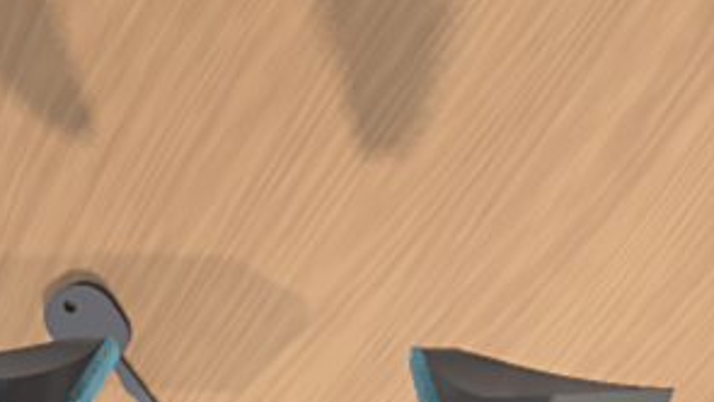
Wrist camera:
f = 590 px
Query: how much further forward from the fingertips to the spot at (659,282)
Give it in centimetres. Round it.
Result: The remaining forward travel before the fingers are even with the spot at (659,282) is 3 cm.
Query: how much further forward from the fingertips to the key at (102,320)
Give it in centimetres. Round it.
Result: The remaining forward travel before the fingers are even with the key at (102,320) is 3 cm.
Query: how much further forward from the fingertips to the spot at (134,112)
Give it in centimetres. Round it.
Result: The remaining forward travel before the fingers are even with the spot at (134,112) is 3 cm.
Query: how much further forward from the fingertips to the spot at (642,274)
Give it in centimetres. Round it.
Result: The remaining forward travel before the fingers are even with the spot at (642,274) is 3 cm.
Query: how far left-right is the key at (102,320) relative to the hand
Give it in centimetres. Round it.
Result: Measured sideways from the fingers, the position of the key at (102,320) is 5 cm left.
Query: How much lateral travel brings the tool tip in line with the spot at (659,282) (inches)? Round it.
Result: The TCP must translate sideways to align with the spot at (659,282), by 4 in right.
